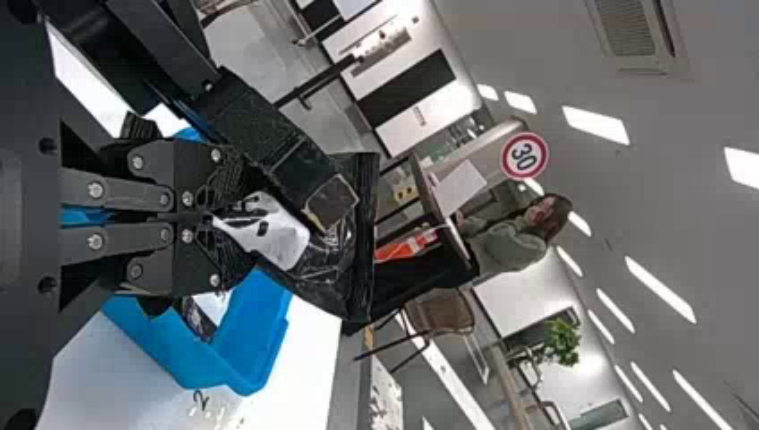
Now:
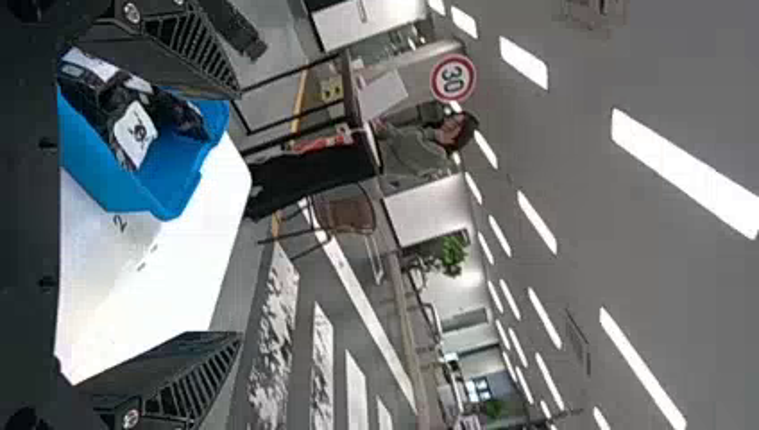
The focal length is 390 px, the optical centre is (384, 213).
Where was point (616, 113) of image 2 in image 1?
[730, 152]
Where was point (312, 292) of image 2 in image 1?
[417, 404]
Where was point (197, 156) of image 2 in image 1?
[281, 302]
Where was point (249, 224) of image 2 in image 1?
[344, 341]
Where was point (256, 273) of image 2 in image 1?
[357, 396]
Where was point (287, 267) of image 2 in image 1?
[387, 382]
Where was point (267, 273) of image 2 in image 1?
[368, 393]
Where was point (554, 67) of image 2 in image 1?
[630, 122]
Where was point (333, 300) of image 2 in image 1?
[441, 407]
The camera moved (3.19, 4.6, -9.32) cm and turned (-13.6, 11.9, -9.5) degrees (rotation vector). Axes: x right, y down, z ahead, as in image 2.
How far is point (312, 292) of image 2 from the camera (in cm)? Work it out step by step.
Same point in image 1: (417, 404)
Lens distortion: small
Corrected for the turn = (417, 404) rotated by (13.6, -11.9, 9.5) degrees = (314, 297)
Parallax in y = 297 − 292 = 5 px, too small to triangulate
Estimated depth ≈ 329.5 cm
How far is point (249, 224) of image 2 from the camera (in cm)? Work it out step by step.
Same point in image 1: (344, 341)
Lens distortion: small
Corrected for the turn = (344, 341) rotated by (13.6, -11.9, 9.5) degrees = (250, 233)
Parallax in y = 233 − 224 = 9 px, too small to triangulate
Estimated depth ≈ 256.1 cm
